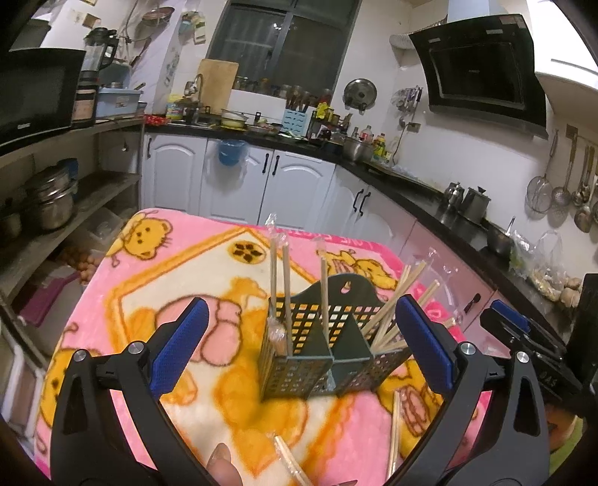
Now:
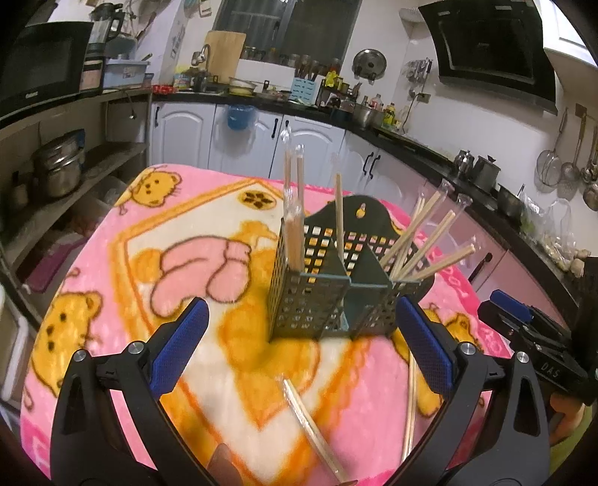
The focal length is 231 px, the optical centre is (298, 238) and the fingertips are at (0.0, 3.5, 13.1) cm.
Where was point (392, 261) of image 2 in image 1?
[373, 331]
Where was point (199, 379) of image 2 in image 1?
[199, 436]
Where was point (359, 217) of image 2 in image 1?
[343, 292]
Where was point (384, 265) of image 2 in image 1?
[366, 334]
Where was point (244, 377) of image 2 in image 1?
[239, 434]
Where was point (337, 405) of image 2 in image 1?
[324, 456]
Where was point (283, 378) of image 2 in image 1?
[274, 435]
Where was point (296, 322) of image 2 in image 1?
[285, 387]
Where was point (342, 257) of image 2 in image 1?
[327, 330]
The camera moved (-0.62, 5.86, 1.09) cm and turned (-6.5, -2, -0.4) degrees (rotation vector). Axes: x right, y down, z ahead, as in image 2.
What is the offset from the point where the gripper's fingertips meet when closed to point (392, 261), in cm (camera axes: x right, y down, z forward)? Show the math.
In image 1: (373, 331)
Lens distortion: too large to triangulate
Estimated depth ≈ 30.0 cm
Right of the camera ≈ 12.9 cm
Down from the camera ≈ 3.3 cm
From the fingertips = (right, down, depth) - fingertips = (12.9, 3.3, 30.0) - (0.0, 3.5, 13.1) = (12.9, -0.2, 16.9) cm
Between the fingers? no
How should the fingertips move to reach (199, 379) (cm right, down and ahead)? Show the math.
In image 1: (199, 436)
Lens distortion: too large to triangulate
Estimated depth ≈ 18.5 cm
Right of the camera ≈ -10.1 cm
Down from the camera ≈ 14.3 cm
From the fingertips = (right, down, depth) - fingertips = (-10.1, 14.3, 18.5) - (0.0, 3.5, 13.1) = (-10.1, 10.8, 5.4) cm
Between the fingers? no
